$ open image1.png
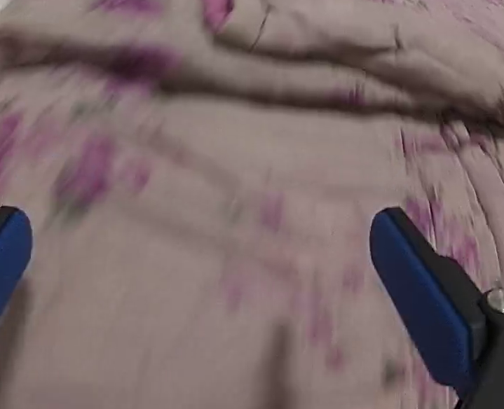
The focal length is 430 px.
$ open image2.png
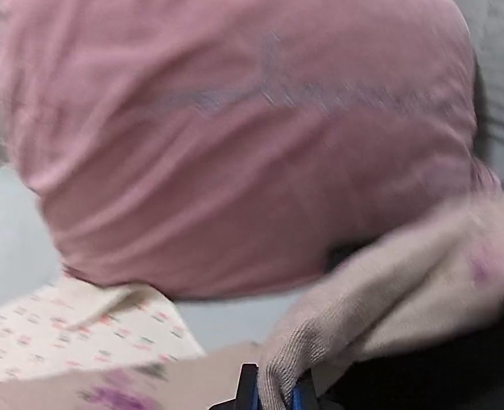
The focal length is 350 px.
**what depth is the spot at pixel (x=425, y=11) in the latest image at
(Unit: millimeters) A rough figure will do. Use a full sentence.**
The photo places the spot at pixel (x=425, y=11) in the latest image at a depth of 320 millimetres.

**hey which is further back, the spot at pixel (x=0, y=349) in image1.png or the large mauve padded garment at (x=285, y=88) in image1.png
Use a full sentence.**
Of the spot at pixel (x=0, y=349) in image1.png and the large mauve padded garment at (x=285, y=88) in image1.png, the one with the larger depth is the large mauve padded garment at (x=285, y=88) in image1.png.

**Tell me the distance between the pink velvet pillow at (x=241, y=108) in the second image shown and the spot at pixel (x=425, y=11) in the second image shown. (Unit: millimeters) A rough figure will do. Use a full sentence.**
Measured in 3D, the distance from the pink velvet pillow at (x=241, y=108) in the second image shown to the spot at pixel (x=425, y=11) in the second image shown is 251 millimetres.

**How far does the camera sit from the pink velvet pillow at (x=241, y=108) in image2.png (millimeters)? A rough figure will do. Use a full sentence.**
Seen from the camera, the pink velvet pillow at (x=241, y=108) in image2.png lies at a depth of 268 millimetres.

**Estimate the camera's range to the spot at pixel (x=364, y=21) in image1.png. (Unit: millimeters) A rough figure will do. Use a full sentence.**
The spot at pixel (x=364, y=21) in image1.png appears at a camera distance of 232 millimetres.

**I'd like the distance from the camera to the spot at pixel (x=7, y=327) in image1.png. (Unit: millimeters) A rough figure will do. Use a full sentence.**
Seen from the camera, the spot at pixel (x=7, y=327) in image1.png lies at a depth of 132 millimetres.

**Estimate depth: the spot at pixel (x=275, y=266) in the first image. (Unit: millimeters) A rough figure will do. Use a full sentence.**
From the lens, the spot at pixel (x=275, y=266) in the first image is about 184 millimetres away.

